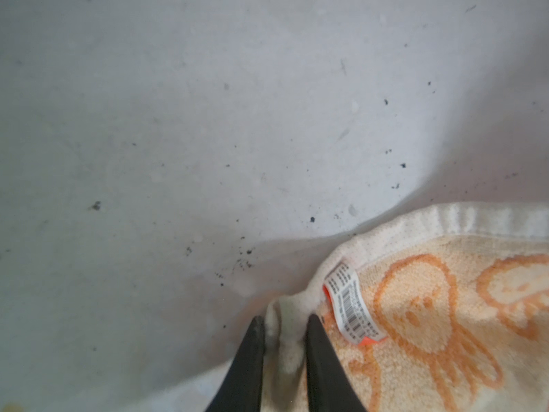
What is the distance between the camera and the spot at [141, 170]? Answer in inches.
roughly 3in
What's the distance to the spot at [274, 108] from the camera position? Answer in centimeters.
roughly 9cm
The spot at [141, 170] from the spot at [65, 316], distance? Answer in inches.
roughly 2in
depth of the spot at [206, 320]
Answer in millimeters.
roughly 95mm
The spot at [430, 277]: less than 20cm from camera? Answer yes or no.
yes
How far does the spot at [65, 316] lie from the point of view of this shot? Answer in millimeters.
roughly 84mm
